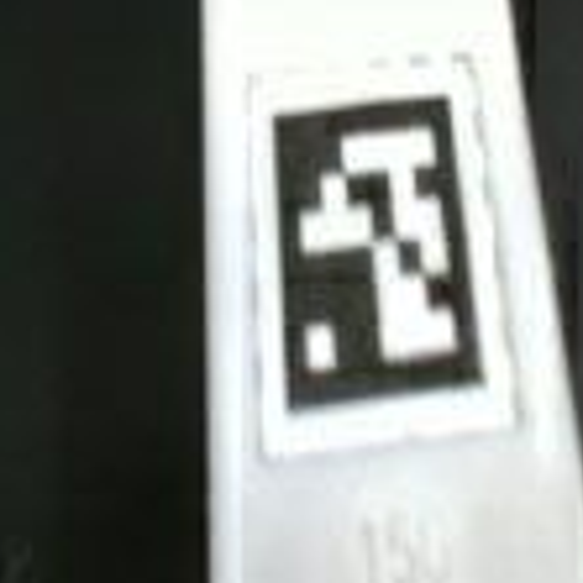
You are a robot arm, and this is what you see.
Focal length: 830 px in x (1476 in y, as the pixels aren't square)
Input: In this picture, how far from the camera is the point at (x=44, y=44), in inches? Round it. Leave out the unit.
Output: 5
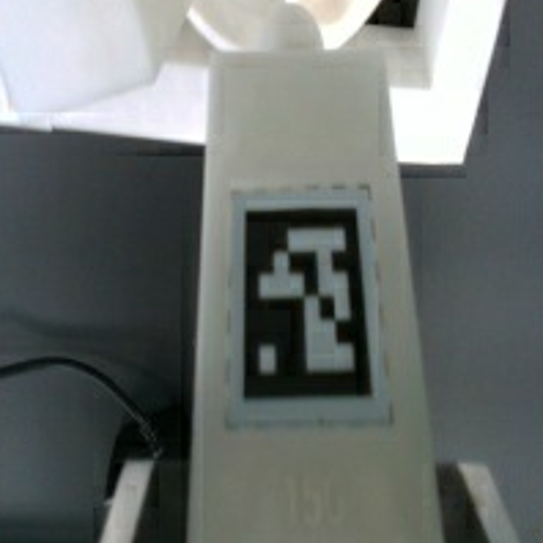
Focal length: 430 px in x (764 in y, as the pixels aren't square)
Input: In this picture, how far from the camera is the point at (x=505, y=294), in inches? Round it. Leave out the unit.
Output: 10
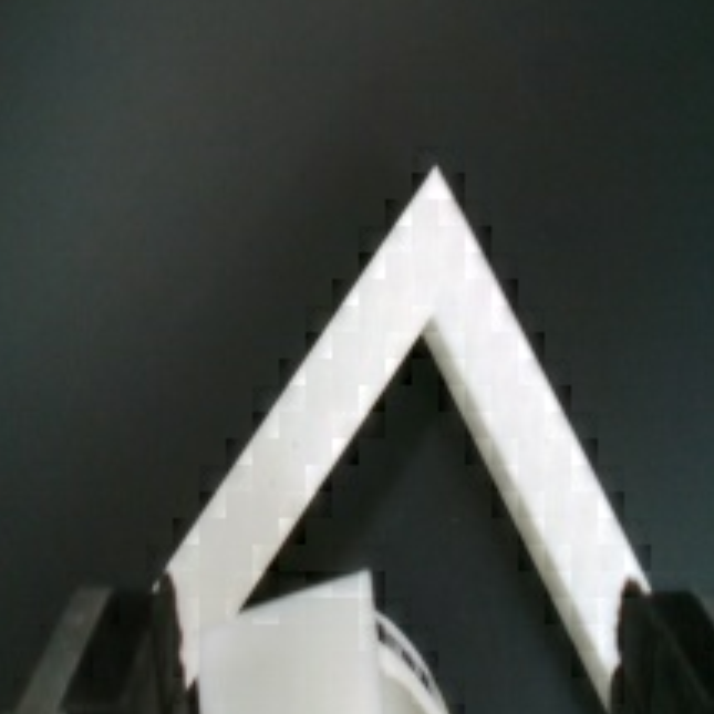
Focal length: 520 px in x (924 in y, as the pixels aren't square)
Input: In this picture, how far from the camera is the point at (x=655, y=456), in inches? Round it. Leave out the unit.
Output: 8
